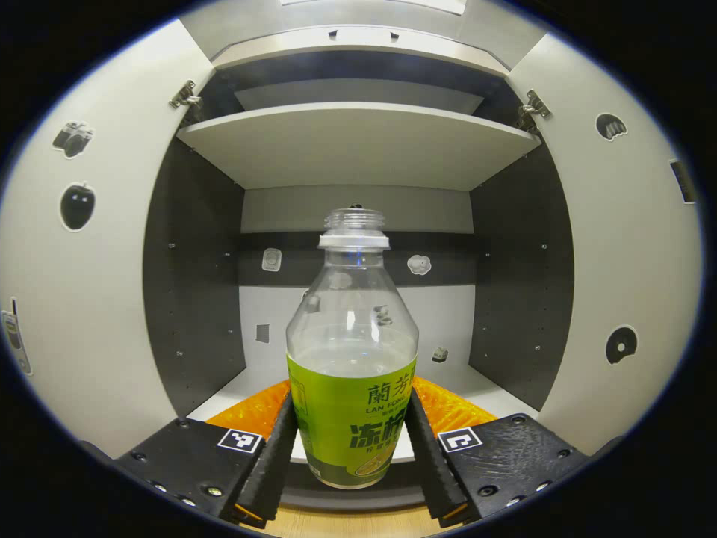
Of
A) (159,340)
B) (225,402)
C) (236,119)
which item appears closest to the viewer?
(159,340)

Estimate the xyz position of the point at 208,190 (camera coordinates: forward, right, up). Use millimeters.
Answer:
(310, -242, 144)

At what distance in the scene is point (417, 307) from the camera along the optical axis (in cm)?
45.6

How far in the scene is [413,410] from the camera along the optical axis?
9.8 centimetres

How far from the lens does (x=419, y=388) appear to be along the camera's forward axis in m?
0.117

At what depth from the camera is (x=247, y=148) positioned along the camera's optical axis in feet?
0.939

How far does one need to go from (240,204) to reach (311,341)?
452mm

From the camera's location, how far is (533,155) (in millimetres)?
245

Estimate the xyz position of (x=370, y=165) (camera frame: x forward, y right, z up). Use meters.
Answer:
(0.376, 0.020, 0.202)

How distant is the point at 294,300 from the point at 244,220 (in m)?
0.216

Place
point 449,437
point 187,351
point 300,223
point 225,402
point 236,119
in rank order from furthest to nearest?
point 300,223 → point 225,402 → point 187,351 → point 236,119 → point 449,437

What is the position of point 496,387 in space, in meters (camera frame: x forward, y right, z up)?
(0.327, 0.249, -0.241)

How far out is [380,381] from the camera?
0.082 m

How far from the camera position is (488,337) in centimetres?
39.6

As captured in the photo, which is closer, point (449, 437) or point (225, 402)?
point (449, 437)

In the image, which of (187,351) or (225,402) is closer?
(187,351)

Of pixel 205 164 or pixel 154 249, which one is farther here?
pixel 205 164

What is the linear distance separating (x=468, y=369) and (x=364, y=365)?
18.47 inches

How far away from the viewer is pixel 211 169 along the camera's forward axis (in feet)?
1.017

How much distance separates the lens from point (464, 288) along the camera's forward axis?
1.516ft

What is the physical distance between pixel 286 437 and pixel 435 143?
15.41 inches

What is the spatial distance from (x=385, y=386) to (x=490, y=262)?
409 millimetres

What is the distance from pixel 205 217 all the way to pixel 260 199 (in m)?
0.163
